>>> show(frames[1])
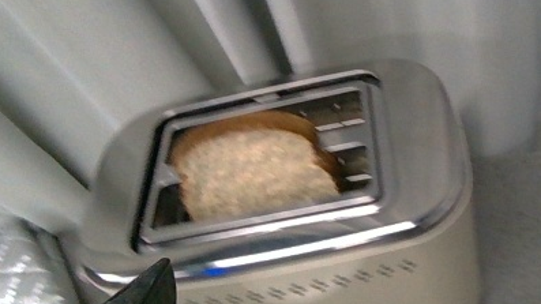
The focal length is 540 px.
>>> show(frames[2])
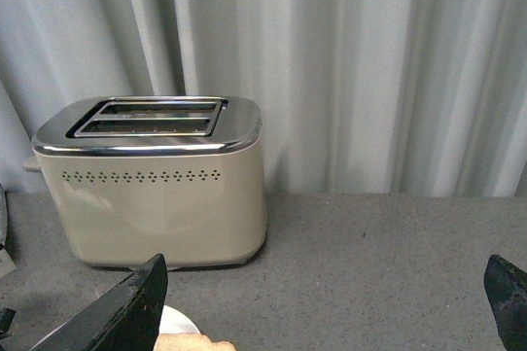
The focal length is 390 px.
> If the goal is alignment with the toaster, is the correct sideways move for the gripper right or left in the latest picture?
Left.
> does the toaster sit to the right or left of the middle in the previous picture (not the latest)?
Right.
